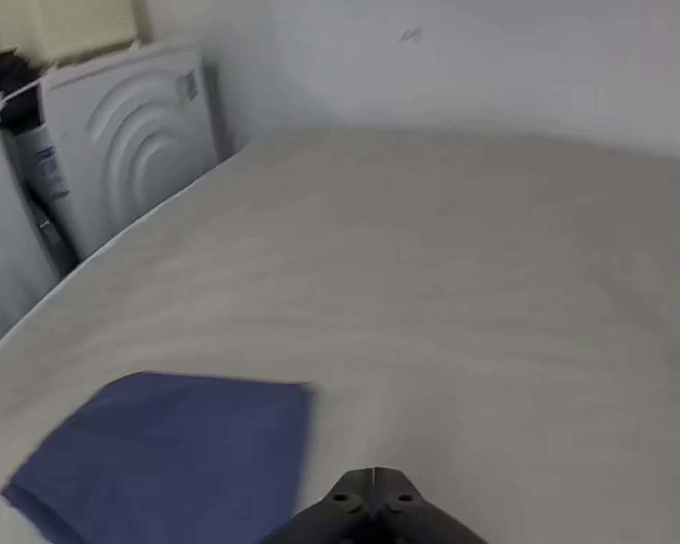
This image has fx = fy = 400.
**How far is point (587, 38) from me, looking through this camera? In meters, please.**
0.795

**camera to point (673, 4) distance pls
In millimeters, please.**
639

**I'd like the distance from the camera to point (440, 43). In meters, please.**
0.949

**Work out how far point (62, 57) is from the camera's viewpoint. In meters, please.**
0.848

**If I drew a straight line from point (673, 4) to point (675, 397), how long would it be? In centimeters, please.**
102.9

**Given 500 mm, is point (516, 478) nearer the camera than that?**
yes

